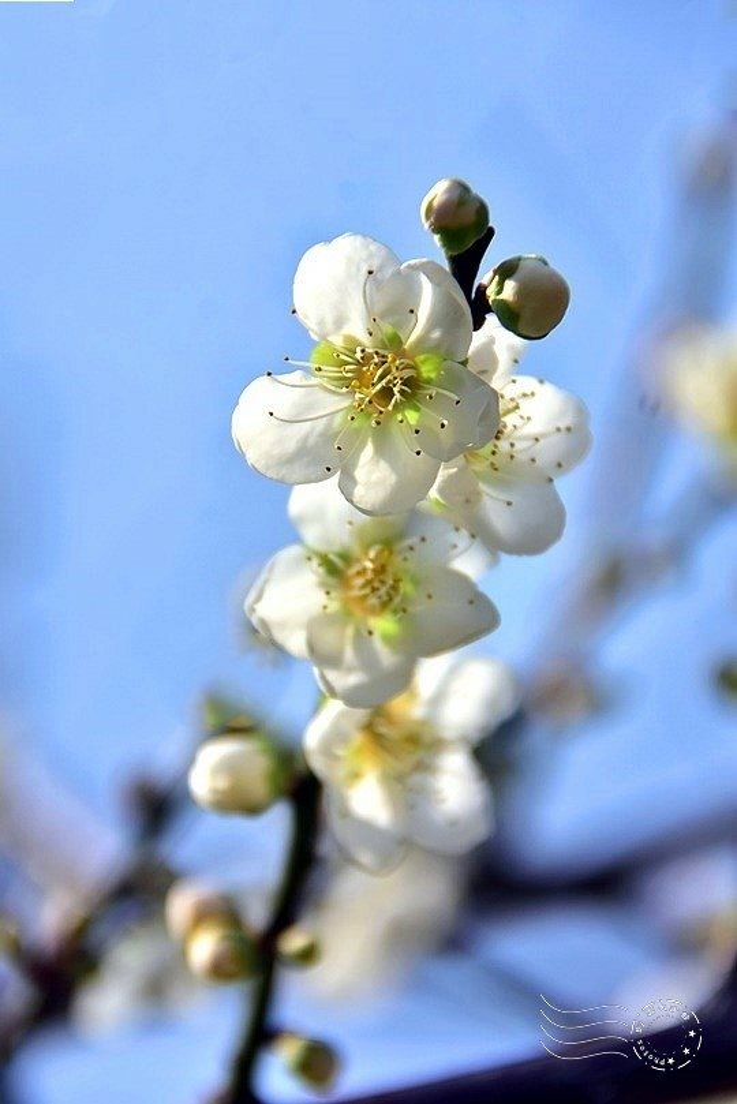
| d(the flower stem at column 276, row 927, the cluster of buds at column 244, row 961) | 0.2 in |
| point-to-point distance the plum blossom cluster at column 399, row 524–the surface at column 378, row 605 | 0.3 in |
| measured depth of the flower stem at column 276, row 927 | 7.3 in |
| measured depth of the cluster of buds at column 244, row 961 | 7.2 in |
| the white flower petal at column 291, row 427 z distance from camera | 6.4 in |
